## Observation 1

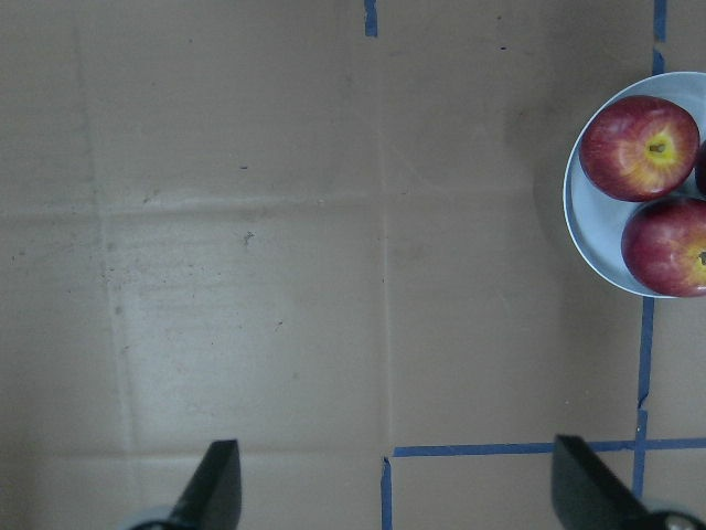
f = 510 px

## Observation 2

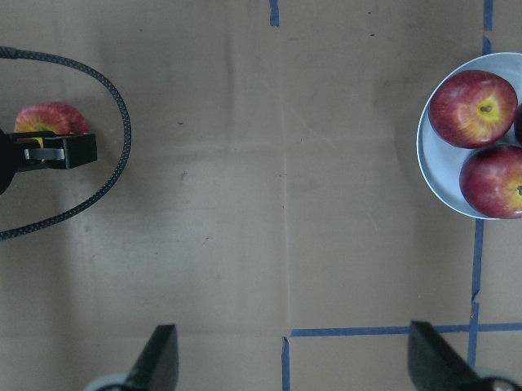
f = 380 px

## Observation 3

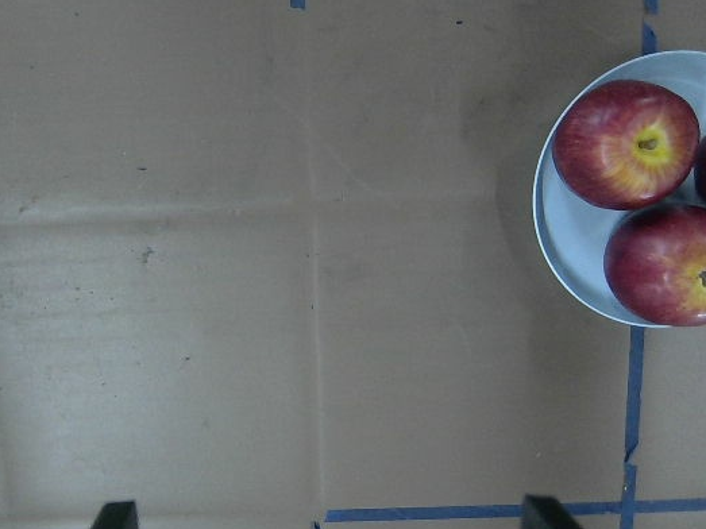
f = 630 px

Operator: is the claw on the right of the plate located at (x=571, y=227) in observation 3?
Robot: No.
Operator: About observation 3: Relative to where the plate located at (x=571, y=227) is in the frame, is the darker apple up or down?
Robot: Up.
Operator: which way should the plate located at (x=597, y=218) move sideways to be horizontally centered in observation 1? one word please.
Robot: Left.
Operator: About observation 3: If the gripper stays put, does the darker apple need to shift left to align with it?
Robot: Yes.
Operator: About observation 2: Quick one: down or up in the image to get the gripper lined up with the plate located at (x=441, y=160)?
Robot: Up.
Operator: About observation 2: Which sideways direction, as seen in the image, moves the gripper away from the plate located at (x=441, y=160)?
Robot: Left.
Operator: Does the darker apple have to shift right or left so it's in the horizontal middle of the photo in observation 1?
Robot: Left.
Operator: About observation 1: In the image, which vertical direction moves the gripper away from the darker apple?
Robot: Down.
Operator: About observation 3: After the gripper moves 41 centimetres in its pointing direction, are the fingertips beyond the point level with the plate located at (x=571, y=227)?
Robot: Yes.
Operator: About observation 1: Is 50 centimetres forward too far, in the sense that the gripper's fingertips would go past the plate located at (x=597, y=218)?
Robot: Yes.
